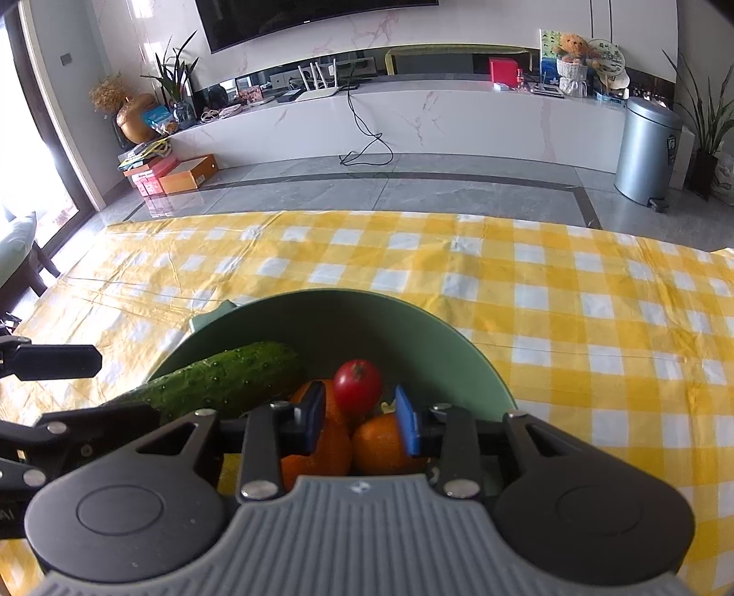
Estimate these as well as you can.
Where in the image do you see the small red tomato, and how far from the camera (in centimetres)? Not visible? Then just say "missing".
=> (358, 388), 14 cm
Any idea how far the point at (94, 419) is from the cucumber near (225, 378)? Tell me briefly. Not visible? Then just say "missing".
=> Roughly 8 cm in a straight line.
What distance is the point at (404, 282) from the camera at? Tell me briefly.
=> That's 30 cm.
Which is farther out, the point at (403, 369) or the point at (455, 135)? Tell me briefly.
=> The point at (455, 135) is more distant.
How far is the checked tablecloth near (574, 321) from where the picture was taken? Tell me briefly. Not visible? Then just say "missing".
=> Somewhere near 23 cm.
Quick one: depth of the green bowl near (344, 296)? Tell me briefly. Not visible? Then just say "missing".
=> The depth is 18 cm.
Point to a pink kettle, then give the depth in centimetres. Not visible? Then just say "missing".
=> missing
